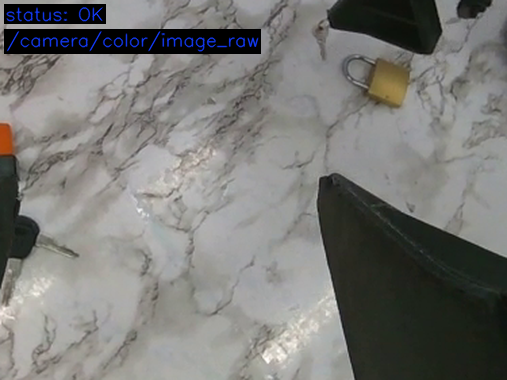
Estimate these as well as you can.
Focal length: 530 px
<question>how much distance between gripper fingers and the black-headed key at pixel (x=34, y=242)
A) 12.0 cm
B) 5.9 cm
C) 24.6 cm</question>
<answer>C</answer>
